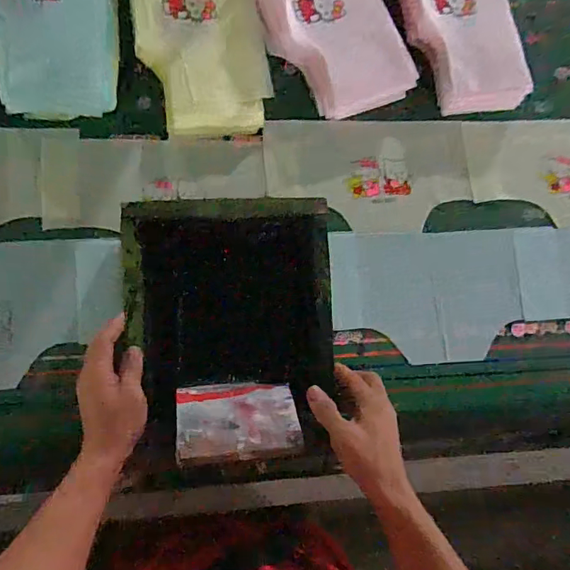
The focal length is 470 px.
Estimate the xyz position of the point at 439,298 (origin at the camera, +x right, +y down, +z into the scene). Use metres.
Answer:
(0.193, 0.022, 0.608)

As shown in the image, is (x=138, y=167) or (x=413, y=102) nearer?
(x=138, y=167)

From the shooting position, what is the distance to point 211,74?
59.8cm

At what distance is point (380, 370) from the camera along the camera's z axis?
0.56m

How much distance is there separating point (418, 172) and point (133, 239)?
0.37 metres

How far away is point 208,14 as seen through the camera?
2.009 ft

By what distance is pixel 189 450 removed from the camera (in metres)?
0.44

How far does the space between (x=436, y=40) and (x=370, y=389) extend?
1.501ft

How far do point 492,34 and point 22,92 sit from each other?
1.910 feet

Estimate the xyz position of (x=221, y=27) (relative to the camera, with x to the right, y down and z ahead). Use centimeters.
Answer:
(-8.0, -30.8, 61.3)

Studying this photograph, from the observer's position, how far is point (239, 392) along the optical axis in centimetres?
50.8

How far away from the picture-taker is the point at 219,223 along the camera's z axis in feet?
1.79

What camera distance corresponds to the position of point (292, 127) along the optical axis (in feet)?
2.02

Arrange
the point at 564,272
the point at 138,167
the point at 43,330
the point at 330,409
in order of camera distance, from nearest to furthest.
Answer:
the point at 330,409
the point at 43,330
the point at 138,167
the point at 564,272

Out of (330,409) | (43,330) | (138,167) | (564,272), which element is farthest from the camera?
(564,272)

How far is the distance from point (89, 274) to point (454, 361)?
451 millimetres

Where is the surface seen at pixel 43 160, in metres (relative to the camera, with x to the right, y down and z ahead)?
(-0.285, -0.142, 0.556)

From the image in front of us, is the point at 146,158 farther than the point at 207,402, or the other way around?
the point at 146,158

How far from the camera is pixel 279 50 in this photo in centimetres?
62.9

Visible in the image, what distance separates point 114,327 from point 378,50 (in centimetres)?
45.9

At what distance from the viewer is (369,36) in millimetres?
623

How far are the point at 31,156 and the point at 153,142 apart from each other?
14.2cm

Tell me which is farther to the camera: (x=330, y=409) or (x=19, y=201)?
(x=19, y=201)
